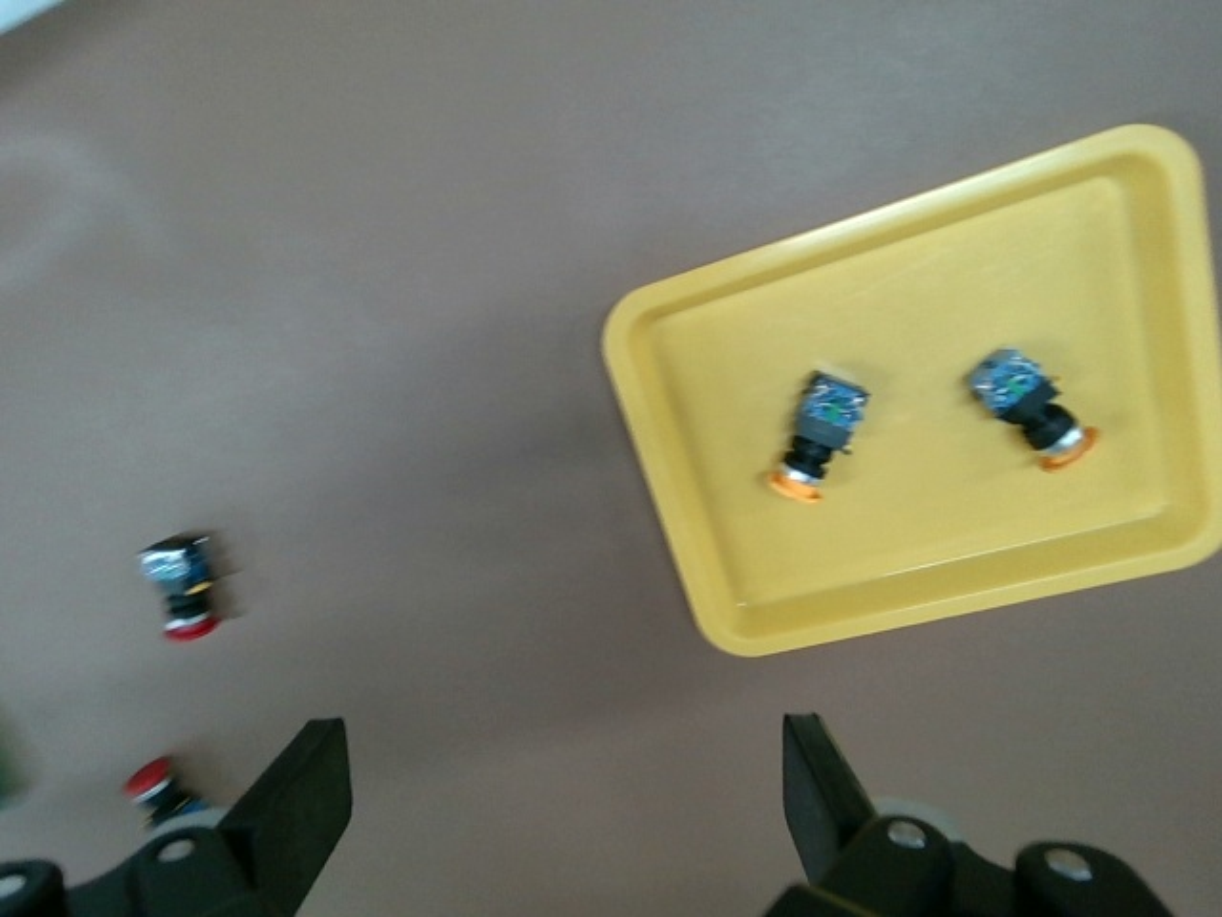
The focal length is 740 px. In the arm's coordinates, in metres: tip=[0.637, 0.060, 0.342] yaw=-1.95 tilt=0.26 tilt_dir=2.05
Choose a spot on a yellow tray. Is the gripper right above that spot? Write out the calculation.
Yellow tray: at (1066, 256)
Spot straight below the gripper: (682, 392)
Error right in the picture ≈ 0.224 m
Error up in the picture ≈ 0.087 m
Picture right, in the arm's axes = (cos(yaw), sin(yaw)) = (cos(-1.95), sin(-1.95)) = (-0.370, -0.929)
Picture up, in the arm's axes = (-sin(yaw), cos(yaw)) = (0.929, -0.370)
Move = error right × picture right + error up × picture up = 0.224 × (-0.370, -0.929) + 0.087 × (0.929, -0.370) = (-0.002, -0.240) m
Target = tip + move = (0.637, 0.060) + (-0.002, -0.240) = (0.635, -0.180) m
Distance to move = √((-0.002)² + (-0.240)²) = 0.240 m
Lined up (within 0.02 m)? 0.240 ≥ 0.02, so no
